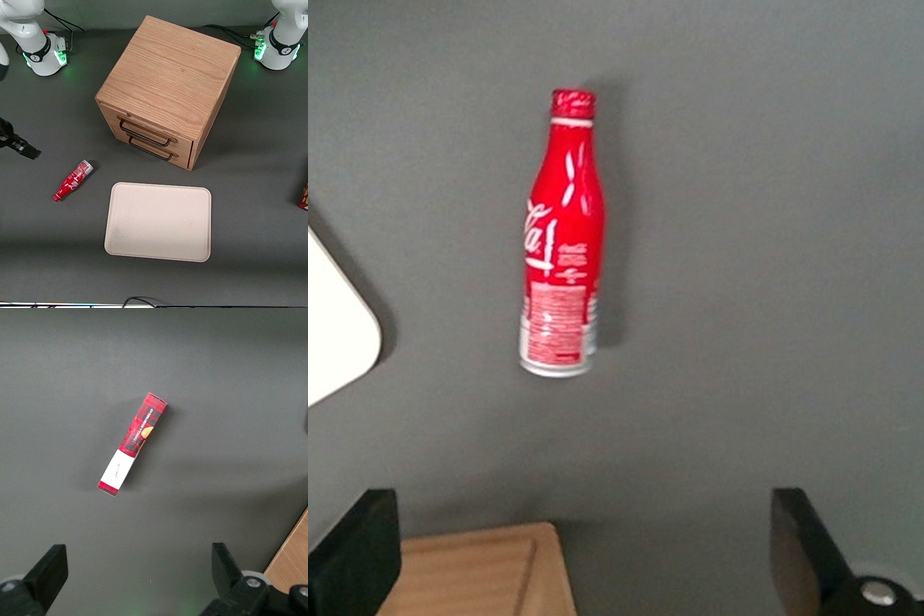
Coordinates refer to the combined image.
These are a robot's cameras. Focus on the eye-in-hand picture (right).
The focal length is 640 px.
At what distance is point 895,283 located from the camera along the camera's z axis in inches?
17.93

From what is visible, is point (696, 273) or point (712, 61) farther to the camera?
point (696, 273)

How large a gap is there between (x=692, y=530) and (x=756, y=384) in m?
0.14

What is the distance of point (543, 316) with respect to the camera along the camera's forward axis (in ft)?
1.36

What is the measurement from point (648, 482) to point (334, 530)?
40.3cm

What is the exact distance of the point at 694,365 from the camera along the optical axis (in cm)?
47.7

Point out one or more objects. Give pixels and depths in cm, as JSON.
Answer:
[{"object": "bottle", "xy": [558, 243], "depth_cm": 39.8}]

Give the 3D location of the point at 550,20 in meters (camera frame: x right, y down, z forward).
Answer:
(-0.043, -0.188, 0.405)

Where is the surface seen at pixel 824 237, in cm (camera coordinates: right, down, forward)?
(14.8, -5.0, 44.6)

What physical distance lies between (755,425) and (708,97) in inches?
9.69

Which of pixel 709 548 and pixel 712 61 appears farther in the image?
pixel 709 548

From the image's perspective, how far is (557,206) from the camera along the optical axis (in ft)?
1.29

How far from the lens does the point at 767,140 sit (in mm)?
426

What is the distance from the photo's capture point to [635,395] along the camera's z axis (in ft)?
1.59

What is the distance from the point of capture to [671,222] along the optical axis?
444mm

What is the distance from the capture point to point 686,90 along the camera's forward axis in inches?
16.41

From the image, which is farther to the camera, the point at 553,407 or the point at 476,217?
the point at 553,407

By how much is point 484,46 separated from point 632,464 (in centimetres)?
32.5
